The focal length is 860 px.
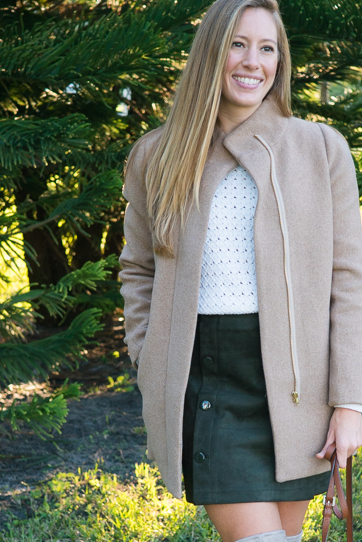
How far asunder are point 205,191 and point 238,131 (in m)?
0.17

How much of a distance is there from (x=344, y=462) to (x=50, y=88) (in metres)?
2.95

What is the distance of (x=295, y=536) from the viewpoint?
2166 millimetres

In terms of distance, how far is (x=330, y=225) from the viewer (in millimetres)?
2061

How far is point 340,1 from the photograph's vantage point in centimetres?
414

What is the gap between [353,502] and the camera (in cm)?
369

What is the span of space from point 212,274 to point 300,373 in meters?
0.32

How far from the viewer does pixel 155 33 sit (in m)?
3.95

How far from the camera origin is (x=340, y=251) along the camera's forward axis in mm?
2093

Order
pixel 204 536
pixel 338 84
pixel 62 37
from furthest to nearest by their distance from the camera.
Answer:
1. pixel 338 84
2. pixel 62 37
3. pixel 204 536

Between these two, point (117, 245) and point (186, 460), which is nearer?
point (186, 460)

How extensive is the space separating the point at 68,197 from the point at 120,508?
182 centimetres

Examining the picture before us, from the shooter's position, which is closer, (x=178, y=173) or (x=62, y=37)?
(x=178, y=173)

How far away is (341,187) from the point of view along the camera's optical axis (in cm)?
210

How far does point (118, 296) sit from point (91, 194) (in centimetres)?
101

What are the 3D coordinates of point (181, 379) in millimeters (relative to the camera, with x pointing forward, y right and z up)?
(2036, 2, -260)

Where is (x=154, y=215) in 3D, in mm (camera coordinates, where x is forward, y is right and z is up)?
(2208, -65, 138)

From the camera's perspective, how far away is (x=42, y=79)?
4.07 metres

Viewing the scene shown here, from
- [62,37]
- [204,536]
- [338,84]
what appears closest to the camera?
[204,536]

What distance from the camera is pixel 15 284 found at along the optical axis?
812 cm

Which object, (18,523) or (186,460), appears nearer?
(186,460)

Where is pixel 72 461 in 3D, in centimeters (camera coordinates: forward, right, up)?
(450, -57, -101)

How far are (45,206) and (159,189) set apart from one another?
284 cm
